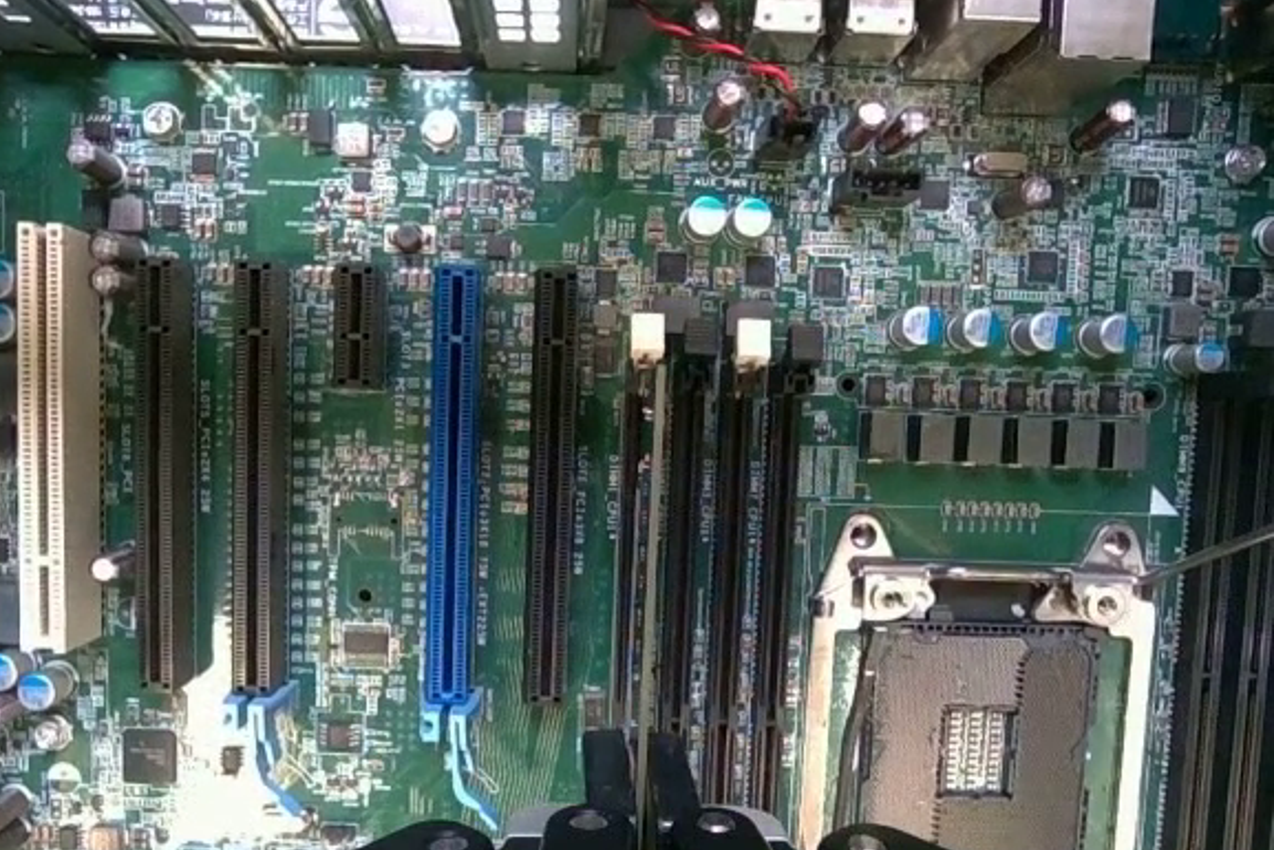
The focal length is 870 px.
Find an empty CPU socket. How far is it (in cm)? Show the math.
Position in the image: (977, 718)
Edge pixels: (807, 681), (1145, 712)
Apparent size = √((1145 - 807)² + (712 - 681)²) = 339 px
True size ≈ 7.6 cm
Distance = focal length × true size / apparent size = 870 × 7.6 / 339 = 19.5 cm
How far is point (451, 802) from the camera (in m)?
0.19
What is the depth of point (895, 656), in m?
0.19
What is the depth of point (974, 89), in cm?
18.1
